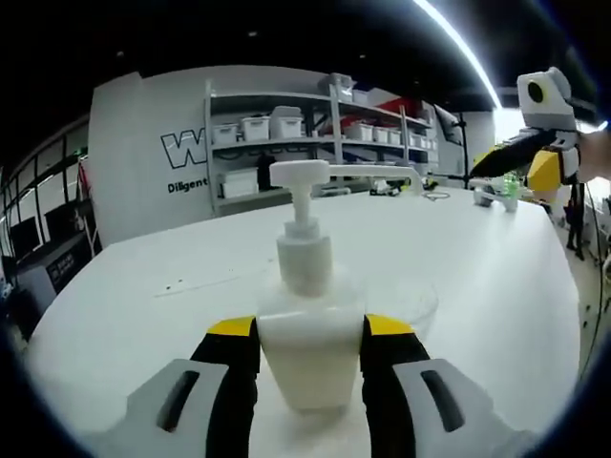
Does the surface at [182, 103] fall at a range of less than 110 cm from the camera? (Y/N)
N.
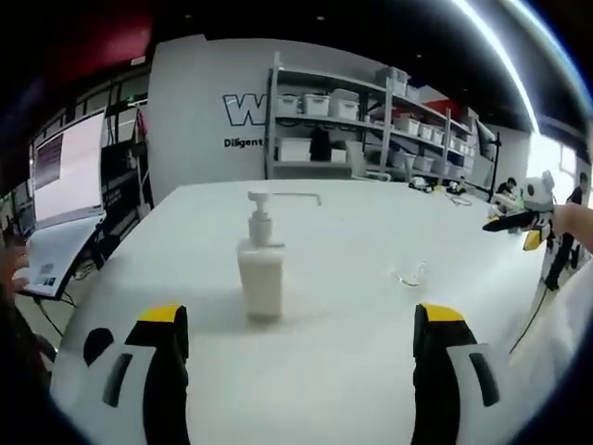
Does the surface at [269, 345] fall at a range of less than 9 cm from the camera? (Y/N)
N.
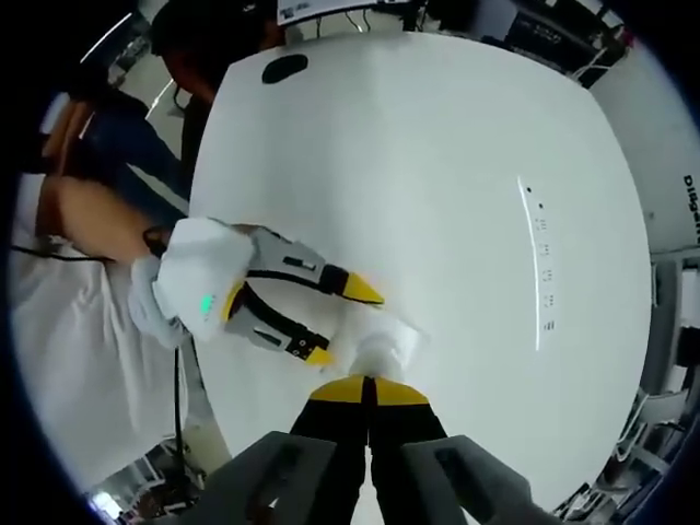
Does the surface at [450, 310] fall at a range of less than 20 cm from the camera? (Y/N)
N.
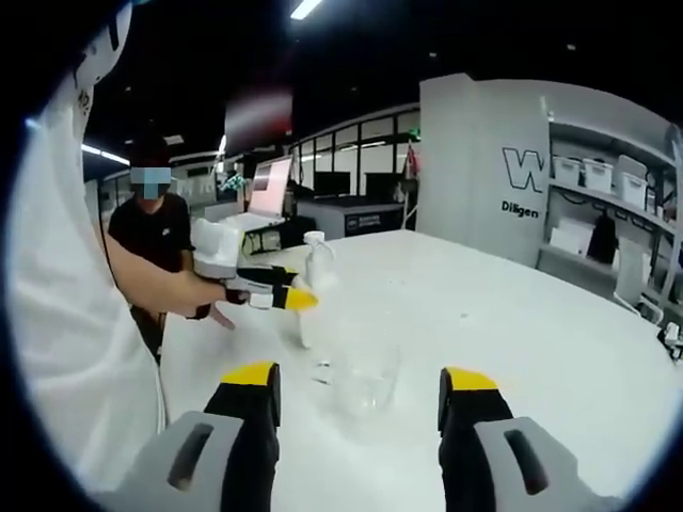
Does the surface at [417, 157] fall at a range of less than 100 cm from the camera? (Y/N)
N.
